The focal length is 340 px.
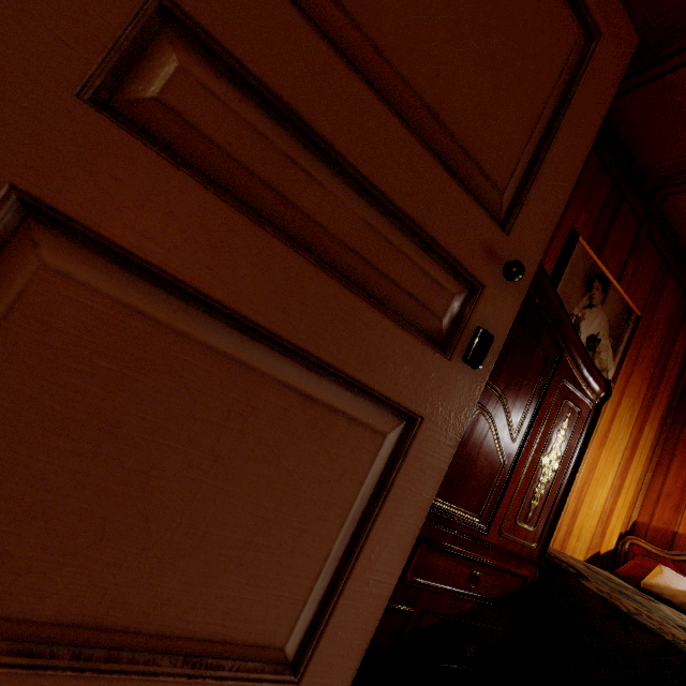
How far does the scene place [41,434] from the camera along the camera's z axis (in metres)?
0.50

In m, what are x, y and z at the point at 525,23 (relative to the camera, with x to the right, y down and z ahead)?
(0.45, -0.79, 0.85)

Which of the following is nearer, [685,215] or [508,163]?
[508,163]

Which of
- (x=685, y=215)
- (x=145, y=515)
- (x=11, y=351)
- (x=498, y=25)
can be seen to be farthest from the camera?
(x=685, y=215)

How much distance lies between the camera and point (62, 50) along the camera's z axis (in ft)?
1.55

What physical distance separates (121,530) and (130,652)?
240mm

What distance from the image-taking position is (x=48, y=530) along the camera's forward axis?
1.68ft

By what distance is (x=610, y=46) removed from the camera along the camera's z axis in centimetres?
101

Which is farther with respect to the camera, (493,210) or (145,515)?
(493,210)

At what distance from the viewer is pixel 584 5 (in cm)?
95

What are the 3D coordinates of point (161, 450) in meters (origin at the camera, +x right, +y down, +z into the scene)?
(-0.30, 0.18, 0.57)

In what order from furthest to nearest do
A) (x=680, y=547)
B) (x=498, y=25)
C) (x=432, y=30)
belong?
(x=680, y=547) → (x=498, y=25) → (x=432, y=30)

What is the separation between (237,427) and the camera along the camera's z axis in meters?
0.62

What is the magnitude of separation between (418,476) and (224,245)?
2.18 ft

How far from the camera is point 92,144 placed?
49 centimetres

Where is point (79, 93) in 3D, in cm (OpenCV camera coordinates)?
(-37, -35, 49)

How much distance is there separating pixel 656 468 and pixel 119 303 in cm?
394

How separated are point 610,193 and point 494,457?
7.02 ft

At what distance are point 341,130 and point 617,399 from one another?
113 inches

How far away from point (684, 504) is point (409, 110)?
3.59 metres

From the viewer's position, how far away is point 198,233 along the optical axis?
566mm

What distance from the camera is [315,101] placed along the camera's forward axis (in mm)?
634
